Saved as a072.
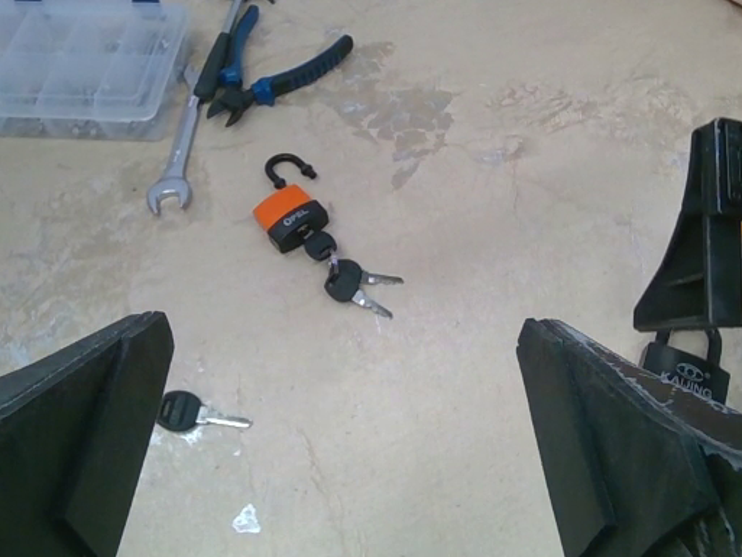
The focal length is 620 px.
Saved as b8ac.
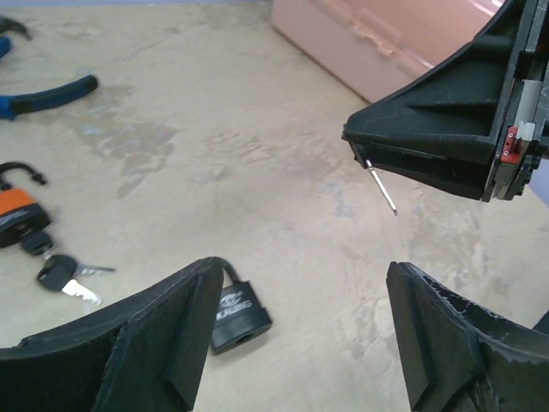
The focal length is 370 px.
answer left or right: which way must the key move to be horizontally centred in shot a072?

Right

